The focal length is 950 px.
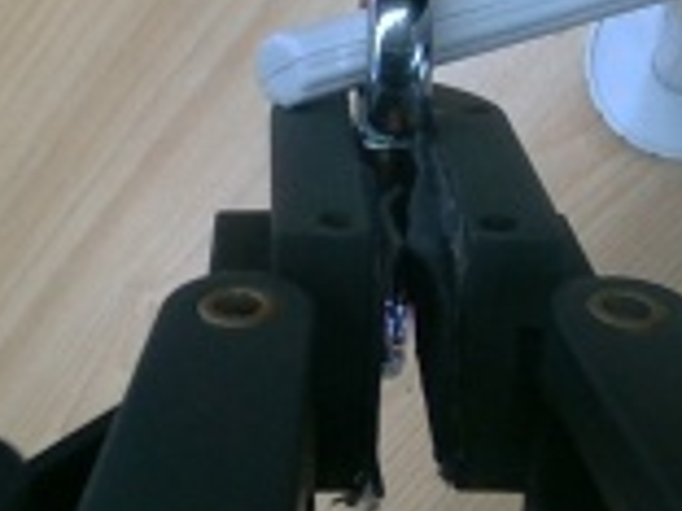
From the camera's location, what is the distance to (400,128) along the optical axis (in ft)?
0.34

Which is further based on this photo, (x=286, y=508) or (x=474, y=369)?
(x=474, y=369)

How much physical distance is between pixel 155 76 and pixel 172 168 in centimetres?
3.3

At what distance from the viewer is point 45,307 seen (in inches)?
14.21

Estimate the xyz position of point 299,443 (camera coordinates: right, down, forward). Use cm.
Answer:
(-0.3, 1.2, 6.5)

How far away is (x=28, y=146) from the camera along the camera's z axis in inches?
13.93

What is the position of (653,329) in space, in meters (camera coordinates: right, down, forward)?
(0.025, 0.006, 0.076)

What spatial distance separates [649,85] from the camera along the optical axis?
275mm

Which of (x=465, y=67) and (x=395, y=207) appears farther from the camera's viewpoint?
(x=465, y=67)

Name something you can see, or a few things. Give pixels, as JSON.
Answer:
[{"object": "metal ring", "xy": [395, 45]}]

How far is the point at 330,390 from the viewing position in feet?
0.29

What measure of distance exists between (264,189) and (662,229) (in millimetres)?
130

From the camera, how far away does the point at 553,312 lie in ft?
0.26

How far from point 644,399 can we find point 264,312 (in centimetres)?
3.0

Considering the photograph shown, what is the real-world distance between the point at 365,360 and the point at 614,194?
0.727 ft

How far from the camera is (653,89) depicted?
0.28 meters

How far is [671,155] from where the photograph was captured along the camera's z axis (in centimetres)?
27.4
